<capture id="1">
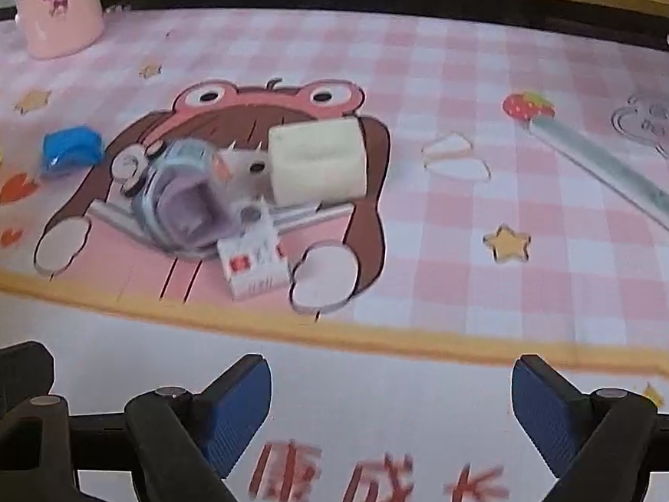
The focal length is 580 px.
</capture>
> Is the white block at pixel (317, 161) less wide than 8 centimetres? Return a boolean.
True
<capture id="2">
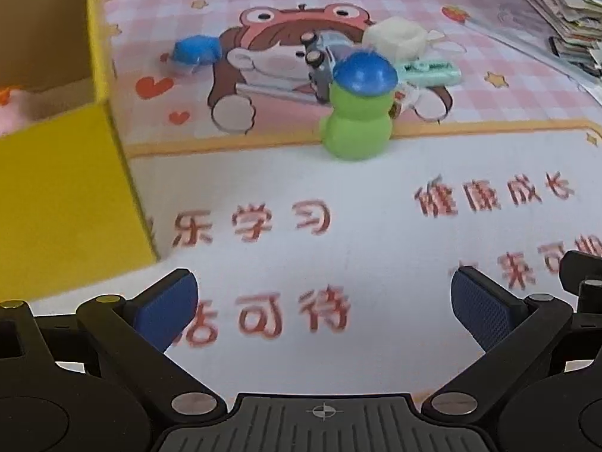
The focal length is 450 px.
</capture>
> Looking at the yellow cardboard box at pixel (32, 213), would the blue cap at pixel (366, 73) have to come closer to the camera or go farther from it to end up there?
closer
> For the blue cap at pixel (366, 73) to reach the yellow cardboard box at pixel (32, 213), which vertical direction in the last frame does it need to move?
down
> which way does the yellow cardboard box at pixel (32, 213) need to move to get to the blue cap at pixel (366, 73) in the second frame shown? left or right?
right
